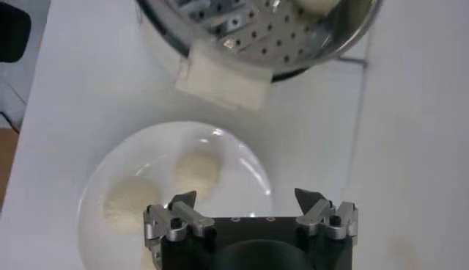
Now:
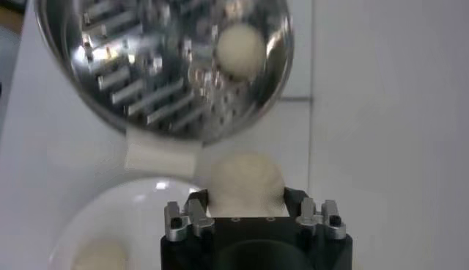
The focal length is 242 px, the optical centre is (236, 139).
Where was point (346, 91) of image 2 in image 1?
[403, 60]
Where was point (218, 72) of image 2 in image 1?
[289, 0]
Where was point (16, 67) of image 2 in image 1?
out of view
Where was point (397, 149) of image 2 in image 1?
[449, 132]
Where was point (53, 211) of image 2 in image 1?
[85, 143]
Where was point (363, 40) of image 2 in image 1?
[432, 5]
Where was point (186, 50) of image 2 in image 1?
out of view
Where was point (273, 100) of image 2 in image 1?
[360, 33]
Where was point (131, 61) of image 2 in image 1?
out of view
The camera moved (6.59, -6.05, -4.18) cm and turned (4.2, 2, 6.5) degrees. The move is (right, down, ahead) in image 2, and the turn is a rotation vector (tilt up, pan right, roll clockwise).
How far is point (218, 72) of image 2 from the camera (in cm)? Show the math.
Same point in image 1: (289, 0)
Lens distortion: small
With the camera's turn undone = (289, 0) rotated by (-4.2, -2, -6.5) degrees = (264, 19)
Disparity in y = 19 - 72 = -53 px
Pixels from centre = 19 - 139 = -120 px
Depth = (focal length × move down - pixels from centre × move ahead) / disparity = (242 × (-6.05) - (-120) × (-4.18)) / (-53) = (-1464.1 - 501.6) / (-53) = -1965.7 / (-53) = 37.1 cm
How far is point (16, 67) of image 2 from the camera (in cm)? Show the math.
Same point in image 1: out of view, so can't triangulate
Depth ≈ 40.2 cm
